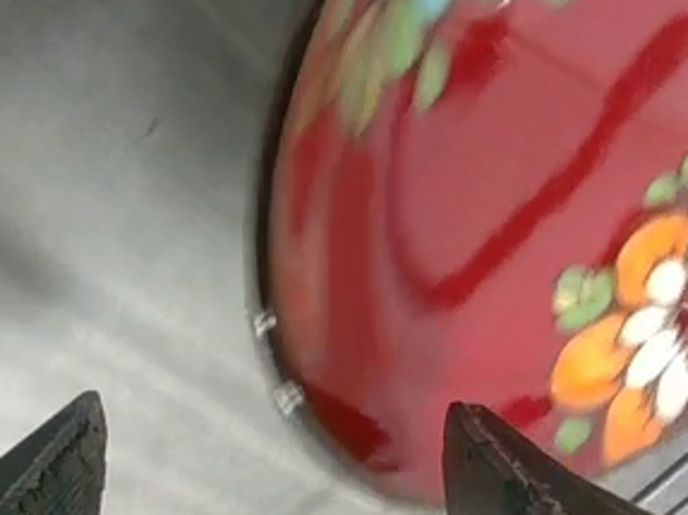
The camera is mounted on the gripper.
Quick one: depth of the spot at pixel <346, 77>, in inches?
4.3in
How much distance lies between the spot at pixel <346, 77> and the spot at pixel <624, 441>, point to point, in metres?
0.115m
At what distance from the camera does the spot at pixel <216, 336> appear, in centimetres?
17.6cm
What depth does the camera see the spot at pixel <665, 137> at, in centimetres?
15.8cm
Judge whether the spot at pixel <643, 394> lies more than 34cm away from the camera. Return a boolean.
false
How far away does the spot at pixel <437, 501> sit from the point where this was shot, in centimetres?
15.9cm
